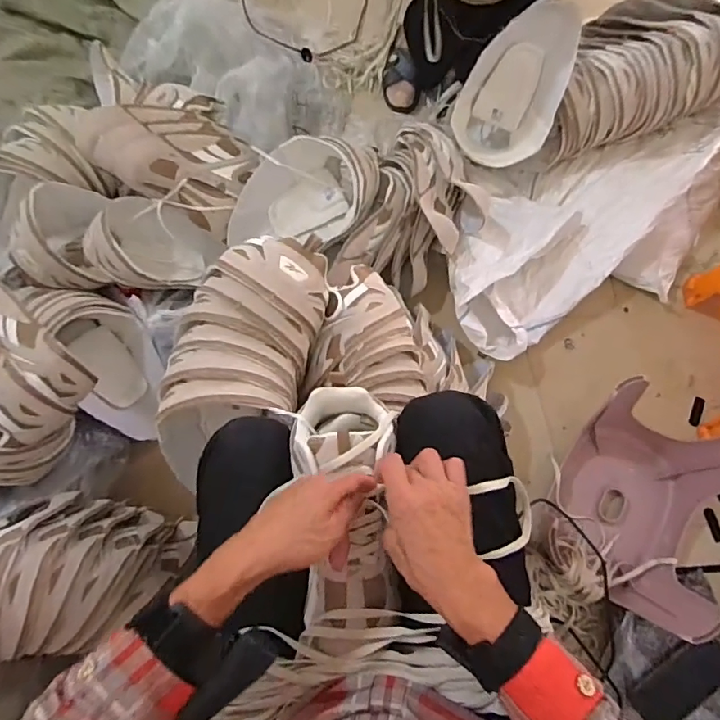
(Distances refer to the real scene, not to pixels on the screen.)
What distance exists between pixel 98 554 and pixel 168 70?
0.931 m

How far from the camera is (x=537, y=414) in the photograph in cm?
90.3

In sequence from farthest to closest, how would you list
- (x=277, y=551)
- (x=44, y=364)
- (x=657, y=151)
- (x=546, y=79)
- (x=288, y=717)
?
(x=657, y=151) > (x=546, y=79) > (x=44, y=364) > (x=288, y=717) > (x=277, y=551)

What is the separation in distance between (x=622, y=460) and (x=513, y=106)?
2.230 feet

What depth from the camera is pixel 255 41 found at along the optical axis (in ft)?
3.736

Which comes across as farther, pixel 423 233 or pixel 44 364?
pixel 423 233

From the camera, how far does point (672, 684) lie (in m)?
0.712

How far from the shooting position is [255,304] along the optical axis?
608 mm

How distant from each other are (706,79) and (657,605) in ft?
2.956

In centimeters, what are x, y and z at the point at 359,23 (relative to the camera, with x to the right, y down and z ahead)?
(0.4, -82.5, 126.5)

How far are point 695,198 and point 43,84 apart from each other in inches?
52.47

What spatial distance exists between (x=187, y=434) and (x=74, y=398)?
0.198 meters

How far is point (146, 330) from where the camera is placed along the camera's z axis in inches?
35.77

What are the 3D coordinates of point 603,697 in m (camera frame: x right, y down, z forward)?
(0.167, 0.231, 0.317)

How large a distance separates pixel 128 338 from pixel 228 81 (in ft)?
1.815

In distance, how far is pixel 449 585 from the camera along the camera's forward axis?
365mm

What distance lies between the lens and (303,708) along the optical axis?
16.05 inches

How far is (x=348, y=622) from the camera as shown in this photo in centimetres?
43.8

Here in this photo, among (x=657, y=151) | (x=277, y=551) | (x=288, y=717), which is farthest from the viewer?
(x=657, y=151)

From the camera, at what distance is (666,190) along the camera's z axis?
897mm

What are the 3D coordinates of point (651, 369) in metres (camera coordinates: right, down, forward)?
(0.569, 0.019, 0.925)

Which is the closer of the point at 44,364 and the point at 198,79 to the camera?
the point at 44,364
